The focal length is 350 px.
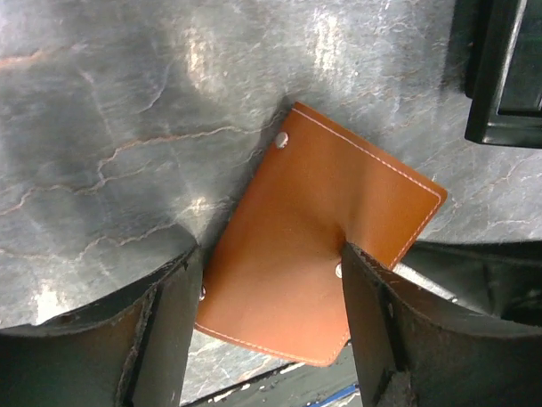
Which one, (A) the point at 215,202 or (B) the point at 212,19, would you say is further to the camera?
(A) the point at 215,202

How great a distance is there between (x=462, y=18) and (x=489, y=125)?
0.173 feet

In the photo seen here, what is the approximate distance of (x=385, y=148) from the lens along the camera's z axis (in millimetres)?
176

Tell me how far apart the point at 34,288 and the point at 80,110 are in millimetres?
68

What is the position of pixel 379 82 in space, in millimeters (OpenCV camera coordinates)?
(48, -54, 155)

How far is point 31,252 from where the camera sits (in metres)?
0.120

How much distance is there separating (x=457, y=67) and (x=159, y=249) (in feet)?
0.548

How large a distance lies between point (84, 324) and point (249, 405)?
7.81 inches

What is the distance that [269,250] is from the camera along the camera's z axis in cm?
14.8

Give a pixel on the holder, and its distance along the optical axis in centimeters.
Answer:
(323, 215), 14.7 centimeters

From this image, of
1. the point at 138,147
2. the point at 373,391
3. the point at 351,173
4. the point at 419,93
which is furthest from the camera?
the point at 419,93

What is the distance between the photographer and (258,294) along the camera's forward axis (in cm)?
15.4

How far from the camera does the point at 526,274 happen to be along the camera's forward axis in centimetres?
15.6

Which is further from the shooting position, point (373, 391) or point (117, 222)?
point (117, 222)

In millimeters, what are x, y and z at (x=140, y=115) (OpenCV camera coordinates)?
(-43, -29, 115)

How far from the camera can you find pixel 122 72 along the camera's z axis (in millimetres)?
107

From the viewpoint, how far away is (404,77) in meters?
0.160

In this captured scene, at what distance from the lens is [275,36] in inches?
4.87
